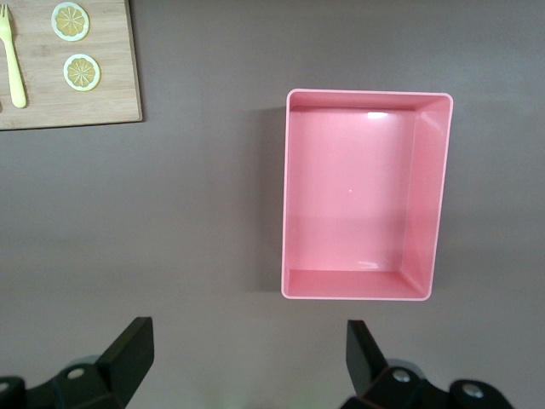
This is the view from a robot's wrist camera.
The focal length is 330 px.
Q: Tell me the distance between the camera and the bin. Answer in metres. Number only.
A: 0.52
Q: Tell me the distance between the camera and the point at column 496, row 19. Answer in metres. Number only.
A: 0.54
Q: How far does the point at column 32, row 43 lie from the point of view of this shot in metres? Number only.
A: 0.54
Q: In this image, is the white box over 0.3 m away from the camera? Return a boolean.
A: no white box in this image
